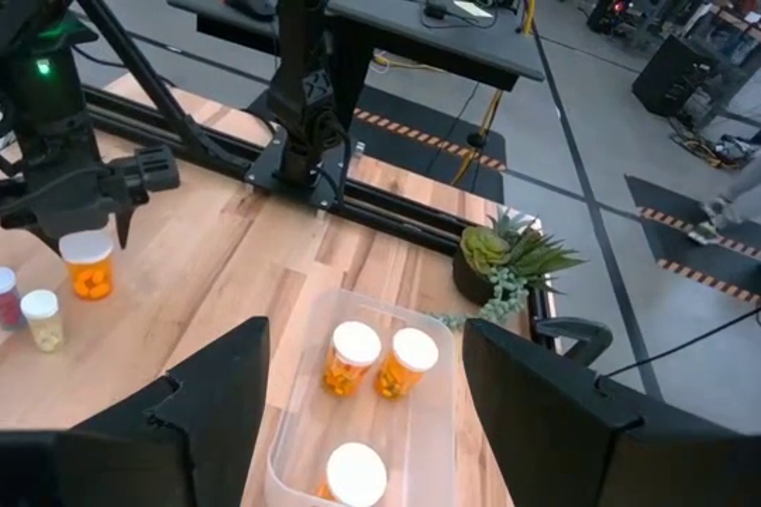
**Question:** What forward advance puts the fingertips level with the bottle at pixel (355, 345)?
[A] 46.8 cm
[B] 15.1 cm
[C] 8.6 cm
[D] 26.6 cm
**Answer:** D

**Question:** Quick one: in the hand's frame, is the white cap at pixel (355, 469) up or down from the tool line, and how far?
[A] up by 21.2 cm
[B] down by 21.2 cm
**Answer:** B

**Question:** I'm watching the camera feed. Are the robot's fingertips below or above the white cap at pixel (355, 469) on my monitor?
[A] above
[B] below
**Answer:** A

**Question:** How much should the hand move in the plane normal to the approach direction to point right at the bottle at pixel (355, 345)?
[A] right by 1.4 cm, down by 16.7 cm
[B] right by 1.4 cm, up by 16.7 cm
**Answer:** A

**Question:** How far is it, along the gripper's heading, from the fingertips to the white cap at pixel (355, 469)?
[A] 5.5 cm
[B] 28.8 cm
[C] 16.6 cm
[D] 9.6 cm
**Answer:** C

